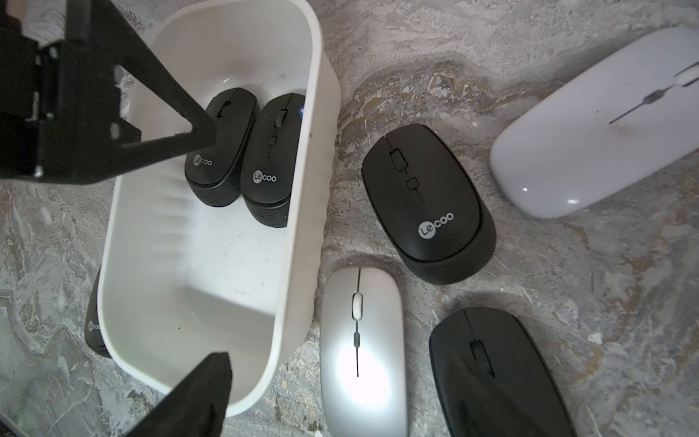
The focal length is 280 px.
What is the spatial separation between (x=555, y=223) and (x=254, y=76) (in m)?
0.249

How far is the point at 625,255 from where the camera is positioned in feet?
0.519

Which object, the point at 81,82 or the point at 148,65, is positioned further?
the point at 148,65

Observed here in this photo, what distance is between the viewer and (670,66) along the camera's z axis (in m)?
0.138

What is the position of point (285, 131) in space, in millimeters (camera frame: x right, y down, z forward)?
(-48, -60, 203)

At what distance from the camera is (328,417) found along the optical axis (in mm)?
186

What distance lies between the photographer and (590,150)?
5.75 inches

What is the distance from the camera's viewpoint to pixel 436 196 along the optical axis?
0.540 ft

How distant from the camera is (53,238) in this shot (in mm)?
347

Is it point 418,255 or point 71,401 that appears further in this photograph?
point 71,401

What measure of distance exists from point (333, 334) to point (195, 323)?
139 millimetres

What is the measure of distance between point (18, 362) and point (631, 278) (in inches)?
24.60

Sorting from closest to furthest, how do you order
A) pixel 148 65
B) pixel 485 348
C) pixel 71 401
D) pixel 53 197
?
pixel 148 65 → pixel 485 348 → pixel 71 401 → pixel 53 197

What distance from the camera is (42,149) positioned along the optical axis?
0.094m

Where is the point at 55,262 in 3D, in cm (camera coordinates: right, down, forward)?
(-37.2, 5.1, 34.1)

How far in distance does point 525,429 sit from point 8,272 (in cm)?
60.5

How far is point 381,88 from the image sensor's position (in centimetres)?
21.1

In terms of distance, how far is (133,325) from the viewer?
21.3cm

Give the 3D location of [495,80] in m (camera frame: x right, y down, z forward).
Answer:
(0.096, -0.086, 0.185)

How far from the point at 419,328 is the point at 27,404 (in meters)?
0.485

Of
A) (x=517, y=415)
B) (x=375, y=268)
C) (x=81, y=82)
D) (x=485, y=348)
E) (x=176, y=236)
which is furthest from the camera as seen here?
(x=176, y=236)

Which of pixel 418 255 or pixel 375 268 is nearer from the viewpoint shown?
pixel 418 255

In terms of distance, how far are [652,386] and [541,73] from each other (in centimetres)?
16.9
